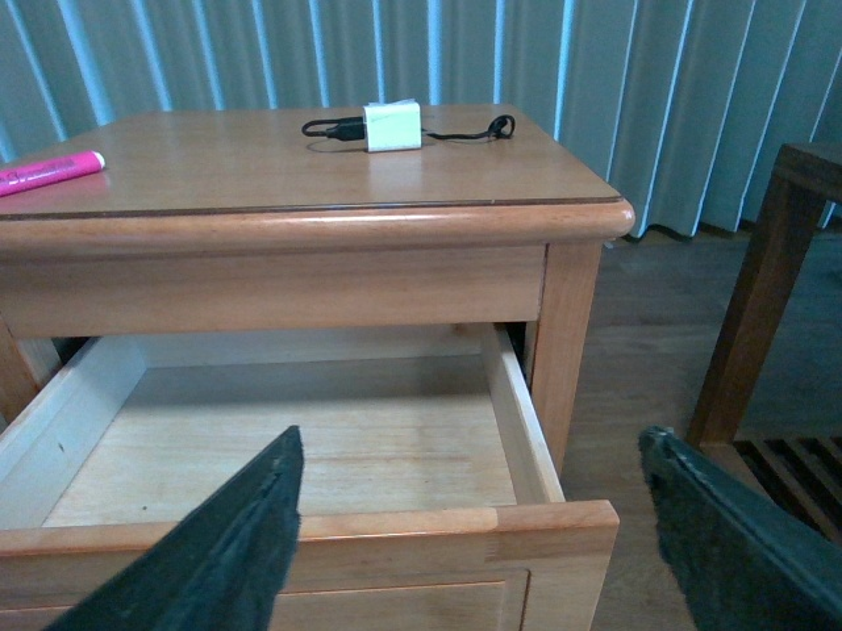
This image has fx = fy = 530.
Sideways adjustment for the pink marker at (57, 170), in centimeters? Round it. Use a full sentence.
The lateral shift required before the jaws line up with the pink marker at (57, 170) is 28cm left.
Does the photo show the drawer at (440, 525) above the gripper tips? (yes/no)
No.
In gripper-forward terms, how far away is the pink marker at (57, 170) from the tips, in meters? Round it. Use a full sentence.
The forward distance from the fingertips along the approach axis to the pink marker at (57, 170) is 0.31m.
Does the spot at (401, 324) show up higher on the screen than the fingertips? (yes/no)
Yes.
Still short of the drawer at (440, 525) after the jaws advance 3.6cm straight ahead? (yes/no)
yes
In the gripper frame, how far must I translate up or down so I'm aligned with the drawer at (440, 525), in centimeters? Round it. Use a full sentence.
The up/down move of the end effector in its own frame that lines it up with the drawer at (440, 525) is 13cm down.
